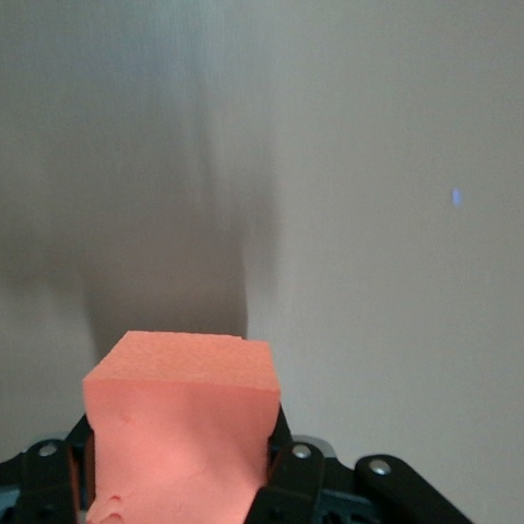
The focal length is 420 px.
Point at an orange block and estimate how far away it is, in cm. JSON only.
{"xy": [183, 404], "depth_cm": 13.2}
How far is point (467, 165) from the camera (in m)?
0.199
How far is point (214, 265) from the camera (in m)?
0.197
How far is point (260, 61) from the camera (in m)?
0.182
